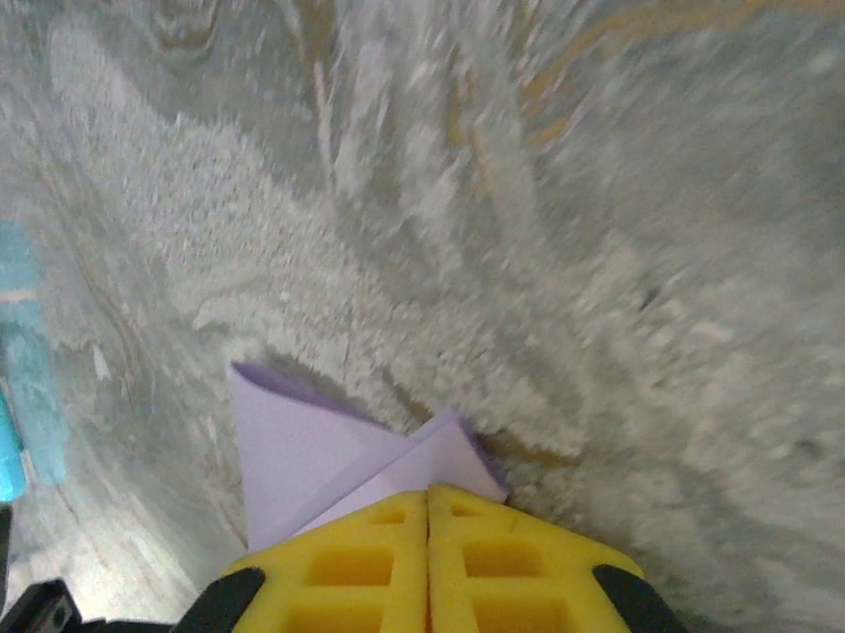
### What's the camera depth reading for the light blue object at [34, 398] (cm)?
36.0

